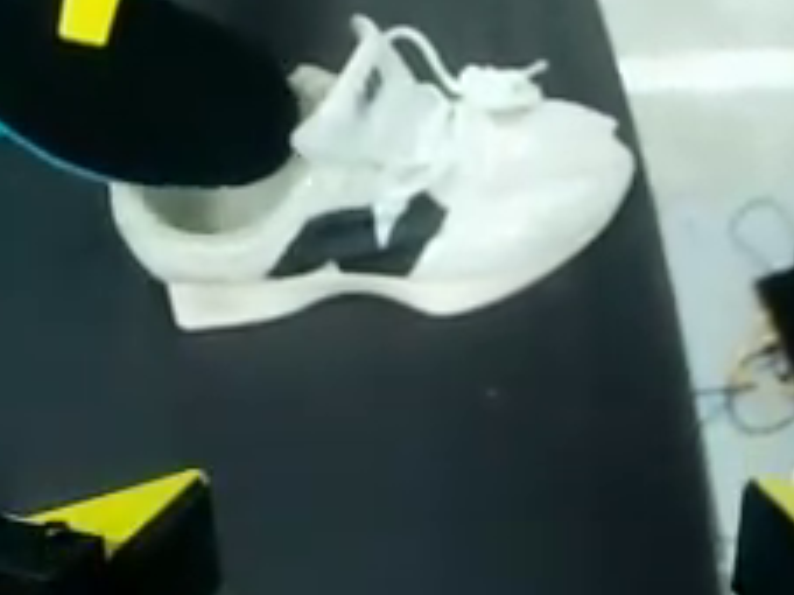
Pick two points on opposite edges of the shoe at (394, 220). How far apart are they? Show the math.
Real size ≈ 15.8 cm
Opposite edges: (294, 75), (457, 312)
Size in the image = √((457 - 294)² + (312 - 75)²) = 288 px
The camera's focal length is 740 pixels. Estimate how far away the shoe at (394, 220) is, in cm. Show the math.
Distance from the camera = focal length × real size / size in the image = 740 × 15.8 / 288 = 40.6 cm
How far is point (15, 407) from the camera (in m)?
0.388
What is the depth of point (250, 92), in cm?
32.8
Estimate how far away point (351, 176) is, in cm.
35.3
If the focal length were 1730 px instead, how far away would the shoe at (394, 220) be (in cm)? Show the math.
Distance from the camera = focal length × real size / size in the image = 1730 × 15.8 / 288 = 94.9 cm
